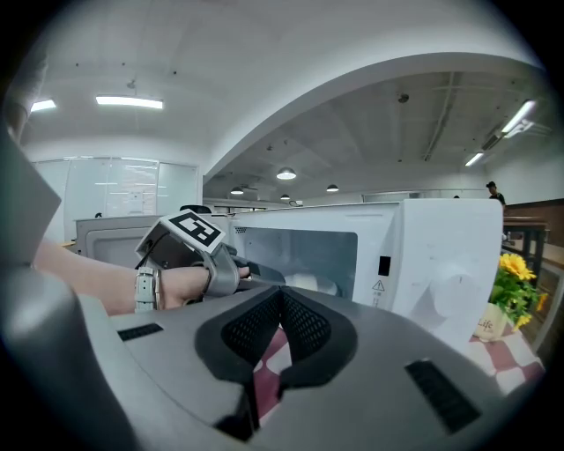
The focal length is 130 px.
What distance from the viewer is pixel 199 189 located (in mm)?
2782

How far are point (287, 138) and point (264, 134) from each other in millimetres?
1790

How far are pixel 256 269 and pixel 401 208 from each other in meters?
0.187

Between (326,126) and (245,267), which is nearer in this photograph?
(245,267)

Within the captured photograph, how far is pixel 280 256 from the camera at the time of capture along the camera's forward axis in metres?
0.482

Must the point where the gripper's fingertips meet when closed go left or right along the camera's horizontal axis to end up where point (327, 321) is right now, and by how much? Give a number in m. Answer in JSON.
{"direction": "right", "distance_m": 0.030}

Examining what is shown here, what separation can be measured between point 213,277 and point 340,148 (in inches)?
165.54

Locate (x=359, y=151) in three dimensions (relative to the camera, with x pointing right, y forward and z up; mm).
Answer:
(2184, 3244, 2128)

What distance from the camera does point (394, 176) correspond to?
372.9cm

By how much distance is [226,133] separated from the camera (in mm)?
1999

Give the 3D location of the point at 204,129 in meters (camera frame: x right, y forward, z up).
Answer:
(-1.971, 2.594, 2.357)

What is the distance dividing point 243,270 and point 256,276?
0.81 inches

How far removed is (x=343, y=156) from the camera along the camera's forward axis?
143.19 inches

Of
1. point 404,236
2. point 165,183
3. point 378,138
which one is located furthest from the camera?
point 378,138

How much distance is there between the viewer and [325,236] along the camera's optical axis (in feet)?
1.405

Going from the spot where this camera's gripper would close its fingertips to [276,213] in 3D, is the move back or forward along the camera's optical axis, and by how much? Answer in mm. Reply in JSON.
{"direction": "forward", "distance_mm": 114}

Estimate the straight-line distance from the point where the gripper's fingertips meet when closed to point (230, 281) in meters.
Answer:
0.044

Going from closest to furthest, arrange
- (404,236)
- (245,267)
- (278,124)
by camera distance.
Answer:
(404,236), (245,267), (278,124)

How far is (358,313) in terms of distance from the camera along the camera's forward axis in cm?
6.2

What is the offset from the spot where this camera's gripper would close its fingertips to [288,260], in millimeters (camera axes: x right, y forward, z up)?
(27, 390, -83)

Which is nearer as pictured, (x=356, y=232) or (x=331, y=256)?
(x=356, y=232)

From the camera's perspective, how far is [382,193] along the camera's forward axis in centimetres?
433.3

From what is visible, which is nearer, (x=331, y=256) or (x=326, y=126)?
(x=331, y=256)

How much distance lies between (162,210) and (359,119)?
464.5 centimetres

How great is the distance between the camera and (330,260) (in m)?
0.419

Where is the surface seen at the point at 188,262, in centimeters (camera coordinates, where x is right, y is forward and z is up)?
(-10.3, 12.3, -4.0)

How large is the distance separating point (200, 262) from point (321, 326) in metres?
0.122
